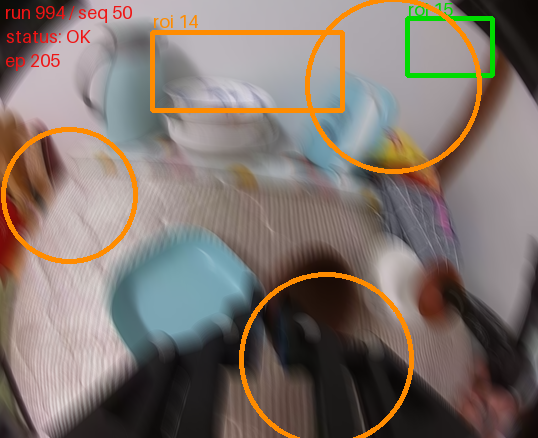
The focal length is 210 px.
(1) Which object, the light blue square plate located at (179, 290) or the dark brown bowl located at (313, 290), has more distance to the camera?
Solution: I'd go with the light blue square plate.
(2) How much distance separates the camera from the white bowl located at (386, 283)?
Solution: Depth: 10.5 inches.
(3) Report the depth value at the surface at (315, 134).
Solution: The surface at (315, 134) sits about 14.1 inches away.
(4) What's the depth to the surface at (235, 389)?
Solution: It's roughly 6.6 inches from the lens.
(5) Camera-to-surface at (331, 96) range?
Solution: Somewhere near 12.1 inches.
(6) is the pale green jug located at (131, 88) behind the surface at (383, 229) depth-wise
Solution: No
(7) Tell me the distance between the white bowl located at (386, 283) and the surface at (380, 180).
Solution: Estimated: 8.2 inches.
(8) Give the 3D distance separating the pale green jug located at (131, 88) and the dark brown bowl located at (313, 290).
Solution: I'd say 14.9 inches.
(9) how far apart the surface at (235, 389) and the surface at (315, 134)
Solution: Straight line: 16.5 inches.
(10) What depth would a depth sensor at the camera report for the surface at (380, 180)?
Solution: 14.1 inches, roughly.
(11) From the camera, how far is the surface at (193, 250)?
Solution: The camera is 8.7 inches from the surface at (193, 250).
